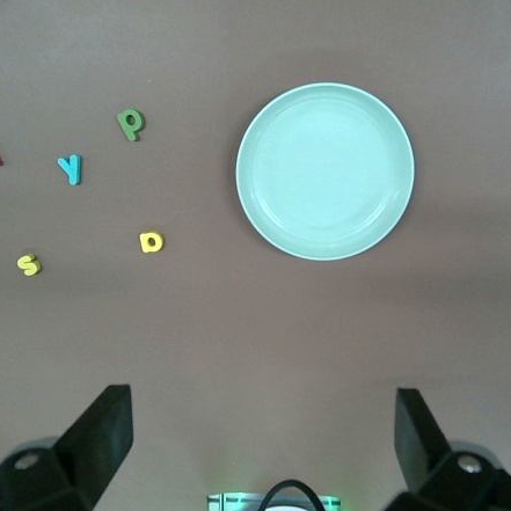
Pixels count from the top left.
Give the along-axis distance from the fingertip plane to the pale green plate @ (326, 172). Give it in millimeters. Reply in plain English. The along-axis distance from the fingertips to the pale green plate @ (326, 172) works out to 367 mm.
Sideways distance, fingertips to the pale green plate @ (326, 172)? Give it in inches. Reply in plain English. The lateral move that lines the hand up with the pale green plate @ (326, 172) is 1.9 in to the right.
